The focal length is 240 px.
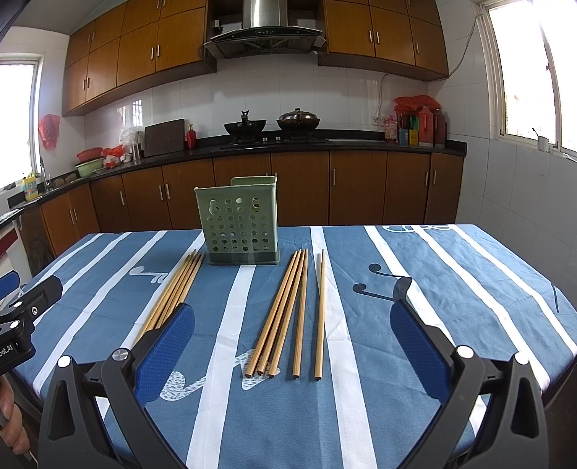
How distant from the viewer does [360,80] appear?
1.66m

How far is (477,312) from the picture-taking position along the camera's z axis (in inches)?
9.45

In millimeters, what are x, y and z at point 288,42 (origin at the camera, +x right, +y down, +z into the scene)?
(-10, -1419, 1315)

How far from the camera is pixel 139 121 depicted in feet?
5.53

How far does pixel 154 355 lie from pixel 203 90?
213.1cm

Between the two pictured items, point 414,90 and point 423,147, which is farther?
point 414,90

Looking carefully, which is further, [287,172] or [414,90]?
[414,90]

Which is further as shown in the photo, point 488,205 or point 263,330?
point 488,205

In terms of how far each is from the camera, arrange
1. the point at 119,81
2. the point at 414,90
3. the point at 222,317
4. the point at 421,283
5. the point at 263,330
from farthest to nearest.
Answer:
the point at 414,90 → the point at 119,81 → the point at 421,283 → the point at 222,317 → the point at 263,330

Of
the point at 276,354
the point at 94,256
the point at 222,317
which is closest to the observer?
the point at 276,354

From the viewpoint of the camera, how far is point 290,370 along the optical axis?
0.21 m

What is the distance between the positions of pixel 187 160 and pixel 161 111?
85.8cm

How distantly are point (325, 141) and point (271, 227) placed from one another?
1.35m

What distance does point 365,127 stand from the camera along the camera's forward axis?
183.2 centimetres

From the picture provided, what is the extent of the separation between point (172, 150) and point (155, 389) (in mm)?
2080

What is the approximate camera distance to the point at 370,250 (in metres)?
0.43

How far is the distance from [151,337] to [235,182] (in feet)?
1.13

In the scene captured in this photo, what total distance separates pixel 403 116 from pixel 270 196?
1926mm

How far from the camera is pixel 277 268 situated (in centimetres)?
38.8

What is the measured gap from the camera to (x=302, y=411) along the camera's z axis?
0.547ft

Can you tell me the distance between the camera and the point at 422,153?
140.1 centimetres

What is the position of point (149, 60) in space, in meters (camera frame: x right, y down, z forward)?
(-1.057, -1.312, 1.184)

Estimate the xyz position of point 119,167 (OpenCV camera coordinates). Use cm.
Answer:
(-136.2, -54.2, 148.9)
